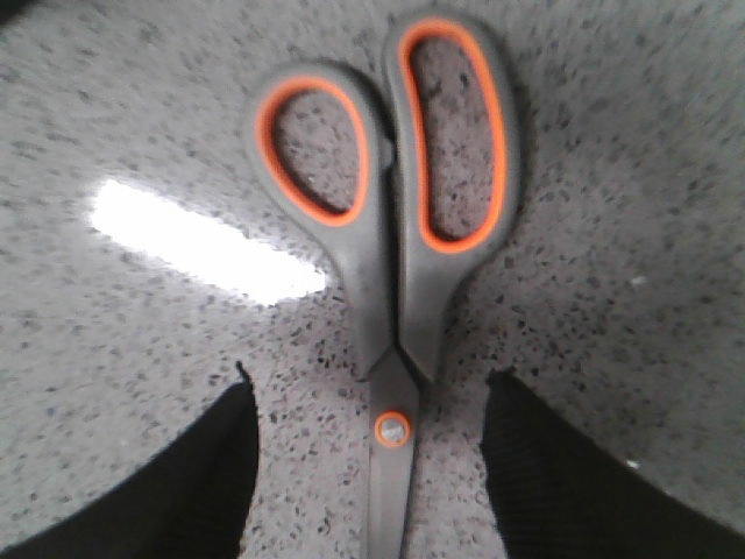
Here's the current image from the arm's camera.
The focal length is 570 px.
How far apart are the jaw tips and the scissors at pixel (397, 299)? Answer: Something like 0.056 m.
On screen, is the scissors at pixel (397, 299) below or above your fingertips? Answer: In the picture, the scissors at pixel (397, 299) is above the fingertips.
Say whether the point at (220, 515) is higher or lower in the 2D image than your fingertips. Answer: In the 2D image, the point at (220, 515) appears lower than the fingertips.
